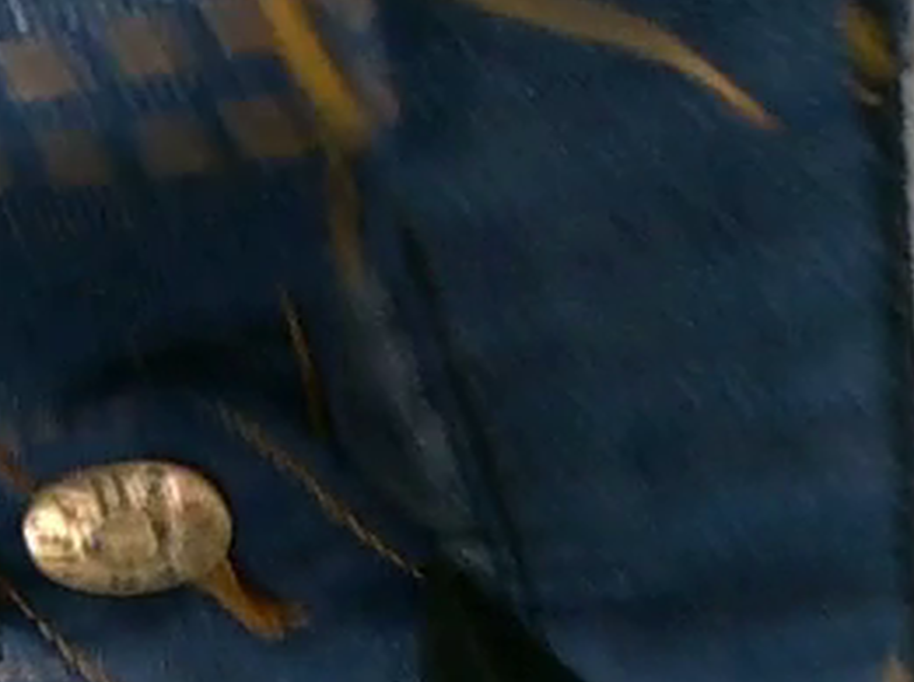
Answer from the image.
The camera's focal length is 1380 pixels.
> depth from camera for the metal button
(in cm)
roughly 12.9 cm
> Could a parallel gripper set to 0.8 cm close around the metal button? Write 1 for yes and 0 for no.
0
